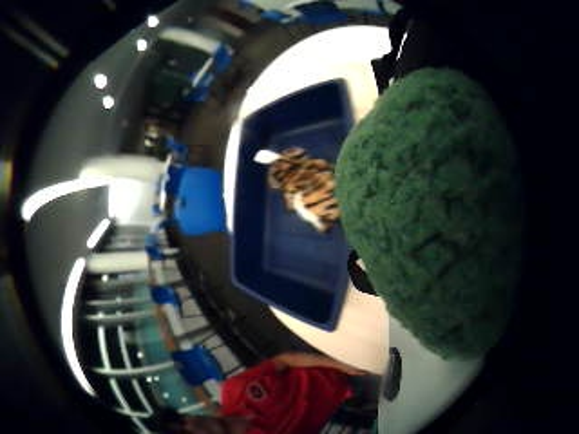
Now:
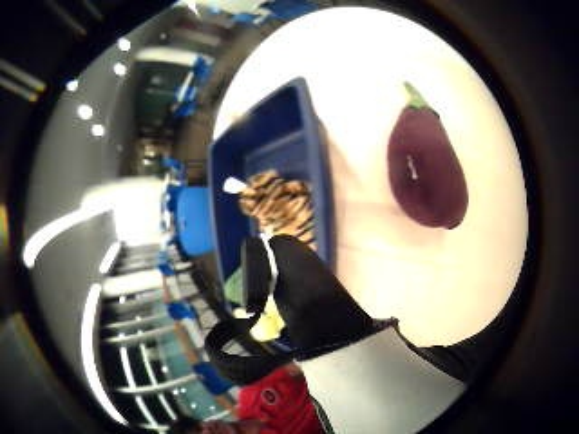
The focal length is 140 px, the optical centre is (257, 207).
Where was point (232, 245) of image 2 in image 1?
[248, 216]
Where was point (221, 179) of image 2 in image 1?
[249, 152]
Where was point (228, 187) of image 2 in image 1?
[260, 157]
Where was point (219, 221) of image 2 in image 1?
[242, 189]
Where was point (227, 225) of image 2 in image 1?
[248, 194]
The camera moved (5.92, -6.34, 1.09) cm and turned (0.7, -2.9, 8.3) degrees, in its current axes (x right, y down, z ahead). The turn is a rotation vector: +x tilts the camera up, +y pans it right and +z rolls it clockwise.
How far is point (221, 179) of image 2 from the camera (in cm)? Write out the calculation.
In image 1: (249, 152)
Lens distortion: small
Corrected for the turn = (249, 152) rotated by (-0.7, 2.9, -8.3) degrees = (248, 155)
Parallax in x = 248 - 221 = 27 px
Pixels from centre = 248 - 257 = -9 px
Depth = (focal length · move right - pixels from centre · move ahead) / parallax = (140 · 5.92 - (-9) · 1.09) / 27 = (828.8 - (-9.81)) / 27 = 838.61 / 27 = 31.1 cm
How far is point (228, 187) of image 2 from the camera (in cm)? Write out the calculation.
In image 1: (260, 157)
Lens distortion: small
Corrected for the turn = (260, 157) rotated by (-0.7, 2.9, -8.3) degrees = (260, 158)
Parallax in x = 260 - 228 = 32 px
Pixels from centre = 260 - 257 = 3 px
Depth = (focal length · move right - pixels from centre · move ahead) / parallax = (140 · 5.92 - 3 · 1.09) / 32 = (828.8 - 3.27) / 32 = 825.53 / 32 = 25.8 cm
